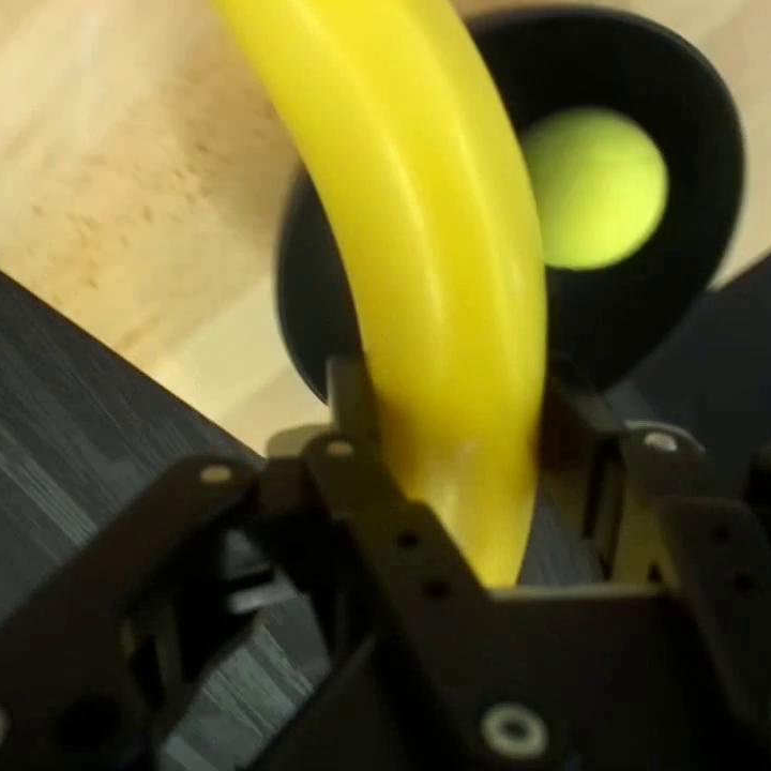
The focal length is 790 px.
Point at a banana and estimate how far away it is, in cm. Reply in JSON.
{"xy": [424, 215], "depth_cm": 13.2}
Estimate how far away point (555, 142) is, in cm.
24.2
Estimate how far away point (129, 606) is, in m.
0.089
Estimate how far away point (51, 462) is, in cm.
134.1
